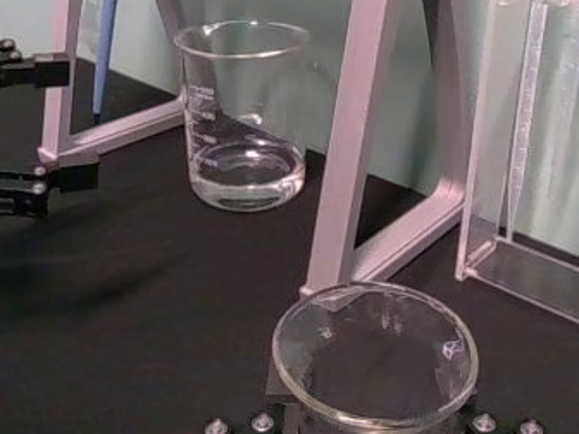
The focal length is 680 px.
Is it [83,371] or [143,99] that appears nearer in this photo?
[83,371]

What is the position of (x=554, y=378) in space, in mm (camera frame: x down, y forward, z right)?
(81, 342, 134)

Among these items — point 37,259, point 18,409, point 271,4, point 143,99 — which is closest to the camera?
point 18,409

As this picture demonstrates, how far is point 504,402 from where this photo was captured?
0.33 m

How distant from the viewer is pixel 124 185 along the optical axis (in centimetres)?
52.2

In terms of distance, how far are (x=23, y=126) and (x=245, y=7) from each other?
22.7cm

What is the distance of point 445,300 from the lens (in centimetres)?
39.8

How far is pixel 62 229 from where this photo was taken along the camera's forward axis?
46.9 centimetres

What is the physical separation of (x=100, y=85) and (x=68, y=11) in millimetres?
60

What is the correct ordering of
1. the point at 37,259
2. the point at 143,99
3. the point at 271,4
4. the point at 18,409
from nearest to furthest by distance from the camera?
1. the point at 18,409
2. the point at 37,259
3. the point at 271,4
4. the point at 143,99

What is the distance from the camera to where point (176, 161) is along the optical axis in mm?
560

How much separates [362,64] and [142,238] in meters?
0.20

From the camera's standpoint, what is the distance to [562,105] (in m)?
0.40

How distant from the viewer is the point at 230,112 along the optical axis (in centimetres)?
45.3

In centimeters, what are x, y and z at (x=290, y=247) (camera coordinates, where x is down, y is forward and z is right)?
(1.9, 44.8, 0.1)

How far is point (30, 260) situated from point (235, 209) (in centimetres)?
13.6

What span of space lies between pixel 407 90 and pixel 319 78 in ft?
0.29

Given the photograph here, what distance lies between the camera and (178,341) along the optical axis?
14.68 inches

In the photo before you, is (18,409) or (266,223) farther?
(266,223)

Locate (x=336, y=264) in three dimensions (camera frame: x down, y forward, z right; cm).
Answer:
(2.5, 37.7, 2.7)

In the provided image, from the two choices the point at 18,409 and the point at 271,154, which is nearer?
the point at 18,409

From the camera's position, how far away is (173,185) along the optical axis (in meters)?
0.52

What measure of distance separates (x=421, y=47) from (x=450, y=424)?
0.35 meters
